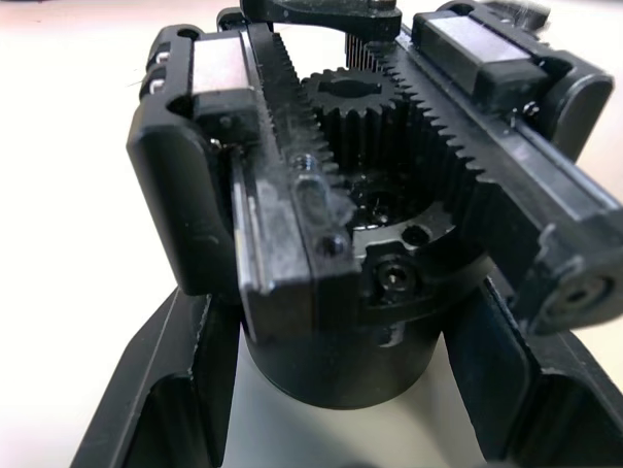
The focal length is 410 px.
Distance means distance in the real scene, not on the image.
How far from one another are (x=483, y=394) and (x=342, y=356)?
2.5 cm

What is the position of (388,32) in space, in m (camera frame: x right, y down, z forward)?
(0.014, -0.035, 0.071)

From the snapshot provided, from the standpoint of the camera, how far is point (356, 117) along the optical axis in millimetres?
63

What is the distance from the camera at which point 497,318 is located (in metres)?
0.07

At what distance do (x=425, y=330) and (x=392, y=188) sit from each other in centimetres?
2.6

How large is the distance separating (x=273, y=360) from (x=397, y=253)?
0.04 metres

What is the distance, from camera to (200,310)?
6.7 cm

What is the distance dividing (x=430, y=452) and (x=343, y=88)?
72 mm

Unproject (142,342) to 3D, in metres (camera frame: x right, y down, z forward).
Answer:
(-0.026, 0.017, 0.062)

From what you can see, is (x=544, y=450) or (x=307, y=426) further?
(x=307, y=426)

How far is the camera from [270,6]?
68 millimetres

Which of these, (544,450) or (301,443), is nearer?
(544,450)

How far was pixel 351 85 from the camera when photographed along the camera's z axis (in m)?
0.07

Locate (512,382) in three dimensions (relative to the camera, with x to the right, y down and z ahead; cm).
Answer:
(3.1, 2.3, 6.2)

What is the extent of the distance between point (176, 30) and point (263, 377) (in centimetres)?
7.0

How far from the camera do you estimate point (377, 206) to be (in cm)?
6.5

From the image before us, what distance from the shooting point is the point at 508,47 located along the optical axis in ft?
0.20

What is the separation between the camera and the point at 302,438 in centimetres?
8.4

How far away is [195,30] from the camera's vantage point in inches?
2.60
